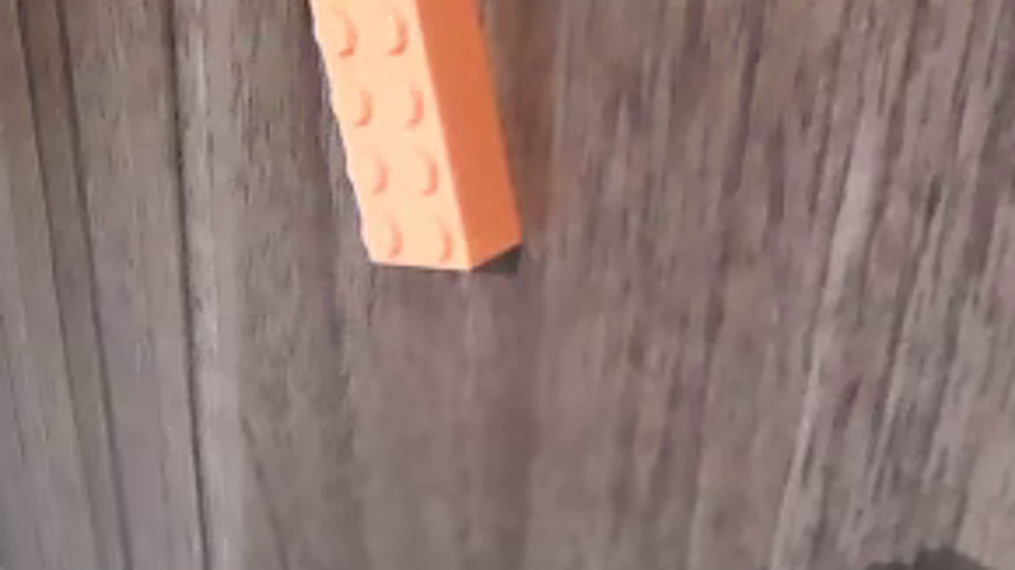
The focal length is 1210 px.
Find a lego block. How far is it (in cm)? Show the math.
Location: (414, 120)
Edge pixels: (343, 140), (498, 112)
Span in pixels = sqrt((498 - 343)**2 + (140 - 112)**2) = 158 px
Physical span ~ 2.0 cm
Depth = focal length * physical span / span in pixels = 1210 * 2.0 / 158 = 15.3 cm
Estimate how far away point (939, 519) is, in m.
0.13
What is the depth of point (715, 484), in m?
0.15
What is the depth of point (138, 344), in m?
0.22
